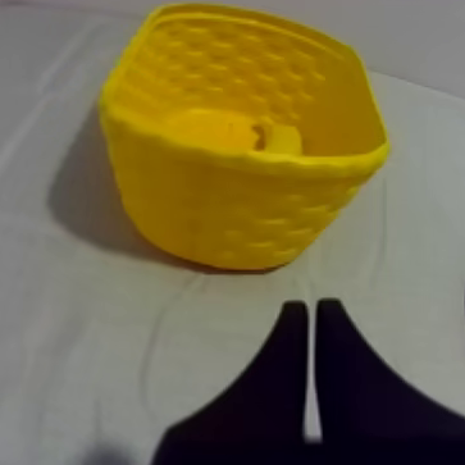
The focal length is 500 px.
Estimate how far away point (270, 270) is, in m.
0.38
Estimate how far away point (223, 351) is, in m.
0.31
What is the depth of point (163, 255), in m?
0.36
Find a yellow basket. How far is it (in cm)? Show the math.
Pixel: (228, 204)
Edges: (103, 93), (363, 184)
Apparent span = √((363 - 103)² + (184 - 93)²) = 275 px
Real span ≈ 17.9 cm
Depth = focal length × real span / apparent span = 500 × 17.9 / 275 = 32.5 cm
